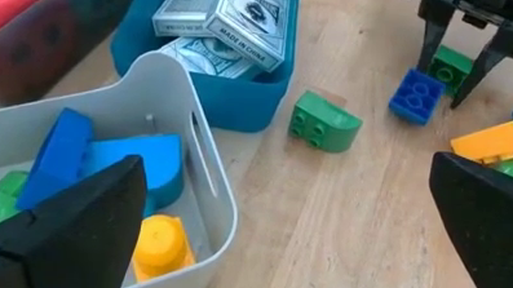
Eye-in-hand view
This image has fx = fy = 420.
Input: Pulling the blue brick @ 415,101 to centre it in the picture: is the leading edge its left or right side?
(A) left
(B) right
Output: (A)
Input: To open up the sideways distance to the blue brick @ 415,101, should the arm shift left or right as seen by the wrist camera?
(A) right
(B) left
Output: (B)
